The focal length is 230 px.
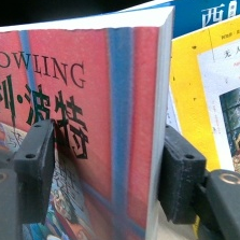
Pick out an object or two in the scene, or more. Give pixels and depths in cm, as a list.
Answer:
- blue book (215, 11): 28.4 cm
- red book cover (66, 102): 8.6 cm
- yellow book (183, 91): 23.5 cm

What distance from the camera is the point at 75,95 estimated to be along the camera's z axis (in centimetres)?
8.2

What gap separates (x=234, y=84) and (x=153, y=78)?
0.22 meters

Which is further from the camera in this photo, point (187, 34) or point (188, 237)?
point (188, 237)

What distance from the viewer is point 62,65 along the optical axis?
0.262 ft

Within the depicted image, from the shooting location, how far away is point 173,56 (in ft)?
0.74

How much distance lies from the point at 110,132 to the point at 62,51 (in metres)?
0.03

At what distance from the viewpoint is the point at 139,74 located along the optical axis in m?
0.07

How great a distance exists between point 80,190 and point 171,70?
16.0cm

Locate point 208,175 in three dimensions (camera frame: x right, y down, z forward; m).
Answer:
(0.026, 0.017, 0.076)

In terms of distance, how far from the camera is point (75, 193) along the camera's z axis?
0.343 ft

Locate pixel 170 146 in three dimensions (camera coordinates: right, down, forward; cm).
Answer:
(1.7, 0.9, 8.5)

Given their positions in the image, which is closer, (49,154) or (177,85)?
(49,154)

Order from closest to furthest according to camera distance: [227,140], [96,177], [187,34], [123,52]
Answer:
[123,52] < [96,177] < [187,34] < [227,140]

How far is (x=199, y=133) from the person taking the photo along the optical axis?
0.25 meters

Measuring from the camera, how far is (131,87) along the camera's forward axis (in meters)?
0.07

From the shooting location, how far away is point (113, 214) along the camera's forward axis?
0.09 metres

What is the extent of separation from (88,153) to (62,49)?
39 mm
